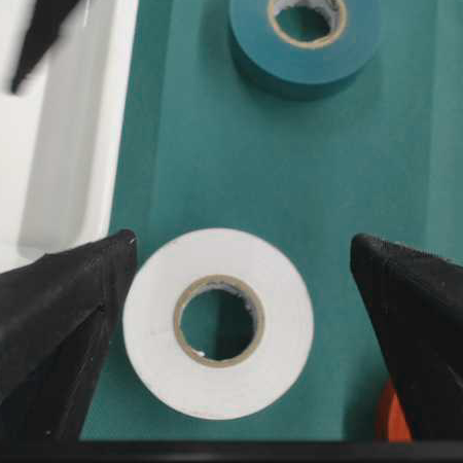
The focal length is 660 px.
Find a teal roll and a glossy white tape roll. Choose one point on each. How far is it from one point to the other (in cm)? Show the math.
Teal roll: at (294, 69), depth ≈ 29.5 cm
Glossy white tape roll: at (233, 260), depth ≈ 26.6 cm
Offset across the image ≈ 8.9 cm
Depth offset = 29.5 − 26.6 = 2.9 cm
Total distance = √(offset across the image² + depth offset²) = √(8.9² + 2.9²) = 9.4 cm
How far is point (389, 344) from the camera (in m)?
0.141
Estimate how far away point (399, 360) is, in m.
0.137
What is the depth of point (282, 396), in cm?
27.2
